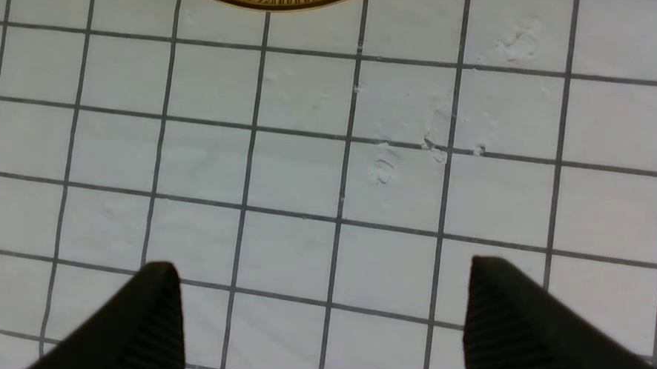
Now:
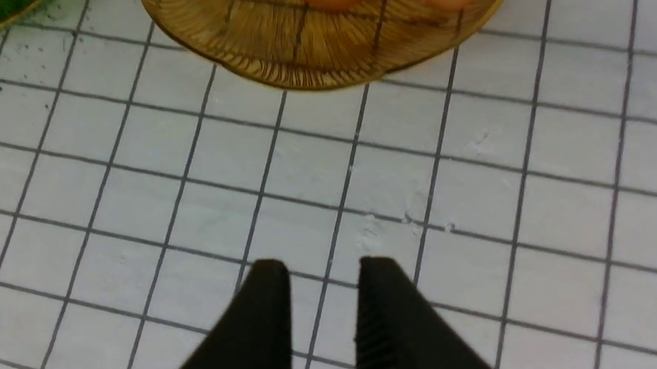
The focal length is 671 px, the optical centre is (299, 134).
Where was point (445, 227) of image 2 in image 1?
[473, 151]
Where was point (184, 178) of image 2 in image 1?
[164, 117]
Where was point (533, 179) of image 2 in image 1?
[579, 84]
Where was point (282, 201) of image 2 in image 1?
[279, 134]
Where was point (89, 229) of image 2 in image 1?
[66, 182]
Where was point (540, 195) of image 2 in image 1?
[588, 103]
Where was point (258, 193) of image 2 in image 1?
[250, 127]
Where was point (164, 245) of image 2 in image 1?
[153, 194]
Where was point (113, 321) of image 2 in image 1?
[108, 280]
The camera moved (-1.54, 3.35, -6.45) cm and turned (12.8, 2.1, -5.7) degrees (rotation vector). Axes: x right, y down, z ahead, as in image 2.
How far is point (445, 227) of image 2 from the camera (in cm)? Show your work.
In image 1: (473, 151)
Lens distortion: small
Without the rotation = (473, 151) rotated by (-12.8, -2.1, 5.7) degrees = (442, 320)
Parallax in y = 320 − 227 = 93 px
Pixels from centre = 320 − 134 = 186 px
Depth = (focal length × move down − pixels from centre × move ahead) ÷ parallax = (671 × 3.35 − 186 × (-6.45)) ÷ 93 = (2247.85 − (-1199.7)) ÷ 93 = 3447.55 ÷ 93 = 37.1 cm
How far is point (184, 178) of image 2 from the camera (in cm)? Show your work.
In image 1: (164, 117)
Lens distortion: small
Without the rotation = (164, 117) rotated by (-12.8, -2.1, 5.7) degrees = (130, 254)
Parallax in y = 254 − 178 = 76 px
Pixels from centre = 254 − 134 = 120 px
Depth = (focal length × move down − pixels from centre × move ahead) ÷ parallax = (671 × 3.35 − 120 × (-6.45)) ÷ 76 = (2247.85 − (-774)) ÷ 76 = 3021.85 ÷ 76 = 39.8 cm
